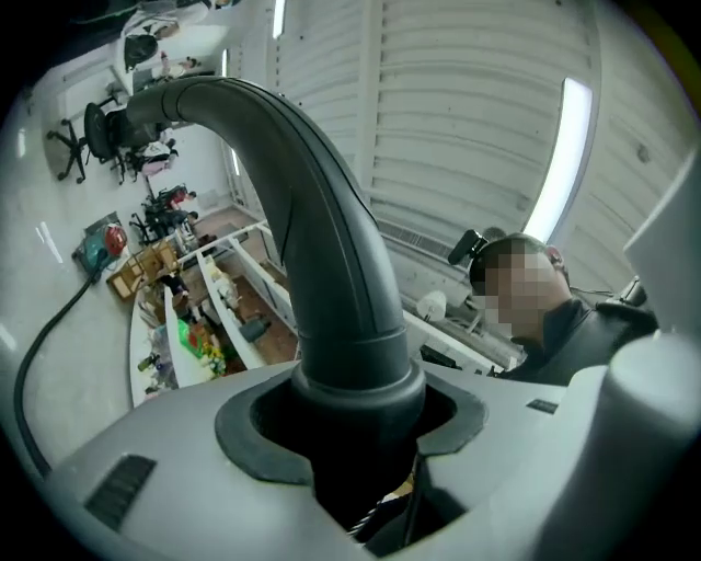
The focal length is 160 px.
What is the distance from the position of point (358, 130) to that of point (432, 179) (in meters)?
0.90

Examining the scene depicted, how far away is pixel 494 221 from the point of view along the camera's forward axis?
1191mm

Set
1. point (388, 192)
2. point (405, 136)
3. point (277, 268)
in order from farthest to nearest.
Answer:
point (277, 268) → point (388, 192) → point (405, 136)

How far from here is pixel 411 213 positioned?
5.688 ft

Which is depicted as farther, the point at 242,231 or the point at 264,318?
the point at 242,231

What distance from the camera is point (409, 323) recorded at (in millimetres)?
1047

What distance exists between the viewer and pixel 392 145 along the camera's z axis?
1.43 m

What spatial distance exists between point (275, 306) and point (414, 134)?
2.30 m

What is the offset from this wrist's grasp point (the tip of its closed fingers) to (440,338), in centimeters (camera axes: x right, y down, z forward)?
(53.6, 30.6, 82.0)

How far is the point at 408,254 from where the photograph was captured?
172.2 centimetres

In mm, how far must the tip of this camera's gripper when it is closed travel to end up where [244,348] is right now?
1003

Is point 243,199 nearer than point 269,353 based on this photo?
No

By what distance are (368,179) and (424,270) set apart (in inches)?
48.02

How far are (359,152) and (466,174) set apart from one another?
42.46 inches

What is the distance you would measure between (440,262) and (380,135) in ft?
4.91

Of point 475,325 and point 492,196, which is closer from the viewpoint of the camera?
point 492,196

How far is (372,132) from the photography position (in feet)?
4.67

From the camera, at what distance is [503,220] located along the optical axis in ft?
3.71

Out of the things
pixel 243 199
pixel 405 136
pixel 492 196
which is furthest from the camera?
pixel 243 199

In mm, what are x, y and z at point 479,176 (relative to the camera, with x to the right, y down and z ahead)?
(1093, -895, 1096)

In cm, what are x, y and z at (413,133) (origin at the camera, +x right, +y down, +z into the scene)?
(58.3, -141.9, 123.9)

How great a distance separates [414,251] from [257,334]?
159.8 cm

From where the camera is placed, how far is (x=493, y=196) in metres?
1.10

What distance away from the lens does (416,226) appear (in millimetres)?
1767

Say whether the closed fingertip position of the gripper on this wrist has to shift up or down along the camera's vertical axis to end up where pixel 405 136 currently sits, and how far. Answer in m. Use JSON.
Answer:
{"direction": "up", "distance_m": 1.477}

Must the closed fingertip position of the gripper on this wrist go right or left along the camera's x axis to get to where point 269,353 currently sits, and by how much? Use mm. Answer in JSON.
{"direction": "left", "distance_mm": 826}

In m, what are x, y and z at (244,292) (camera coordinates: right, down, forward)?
(-1.469, 0.163, 2.028)
